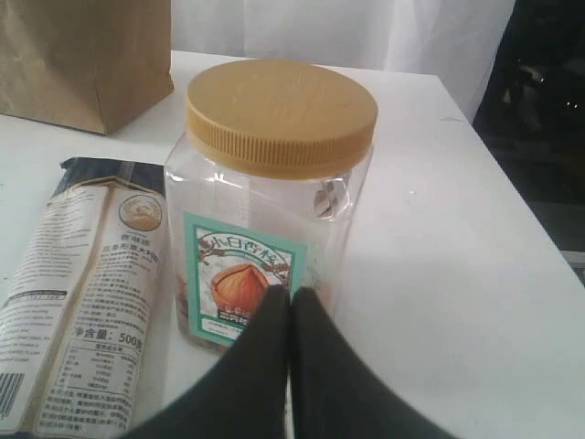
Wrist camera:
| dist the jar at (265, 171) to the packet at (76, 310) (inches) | 6.2 |
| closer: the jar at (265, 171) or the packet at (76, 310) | jar |
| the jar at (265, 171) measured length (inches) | 6.4 |
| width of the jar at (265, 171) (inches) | 3.5 |
